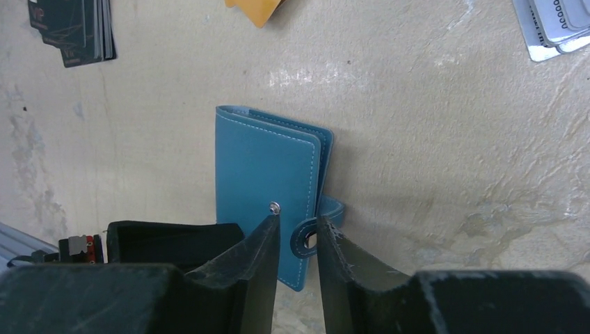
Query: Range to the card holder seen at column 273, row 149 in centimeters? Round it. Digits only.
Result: 16
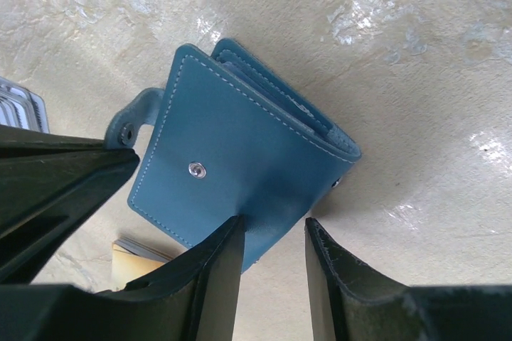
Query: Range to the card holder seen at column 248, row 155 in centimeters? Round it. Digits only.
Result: 13
